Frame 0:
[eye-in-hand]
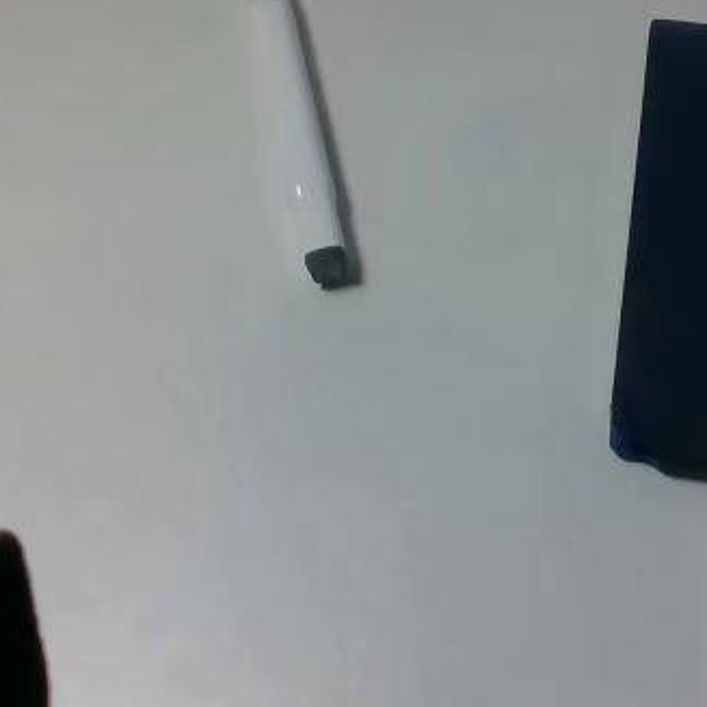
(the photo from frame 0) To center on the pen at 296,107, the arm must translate left.
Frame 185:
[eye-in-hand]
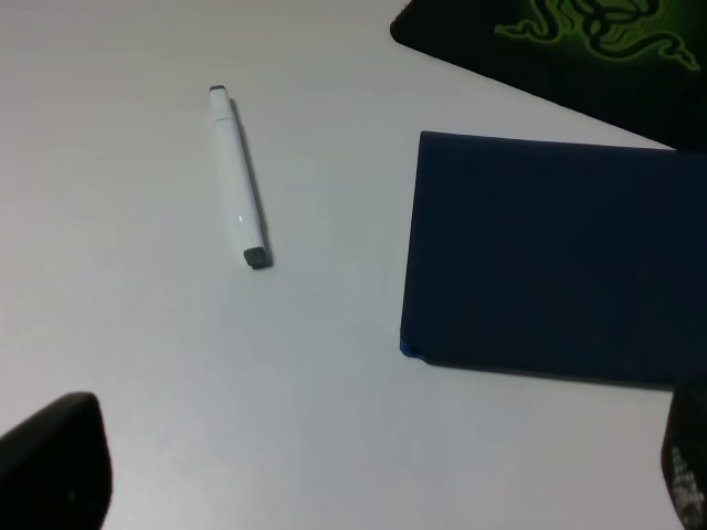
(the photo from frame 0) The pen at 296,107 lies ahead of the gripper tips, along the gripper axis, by 316 mm.
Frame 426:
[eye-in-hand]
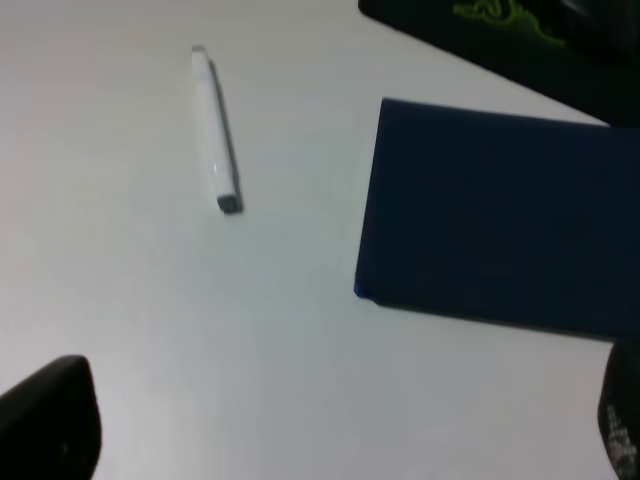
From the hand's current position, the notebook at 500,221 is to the right.
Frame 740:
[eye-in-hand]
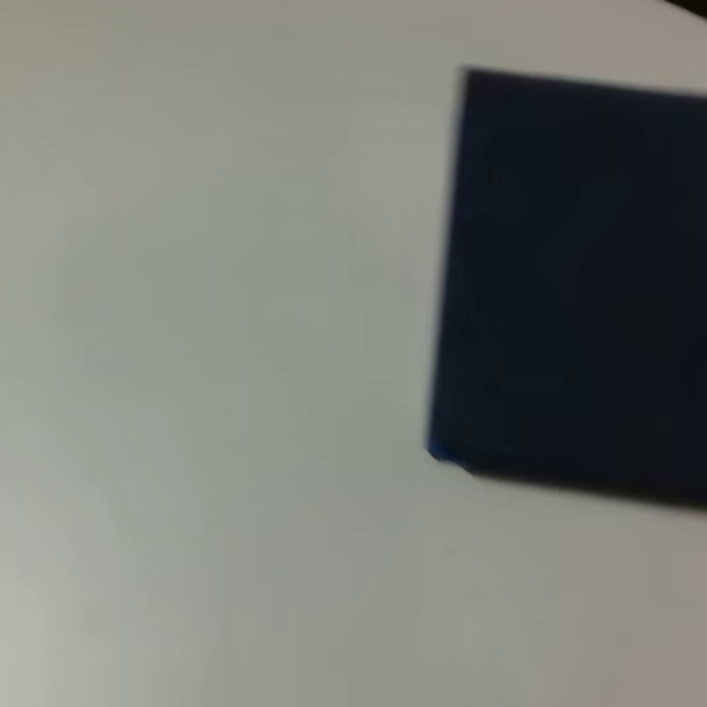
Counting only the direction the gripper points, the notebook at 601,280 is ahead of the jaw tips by 279 mm.
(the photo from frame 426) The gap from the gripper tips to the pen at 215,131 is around 331 mm.
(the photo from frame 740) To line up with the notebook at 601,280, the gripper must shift right.
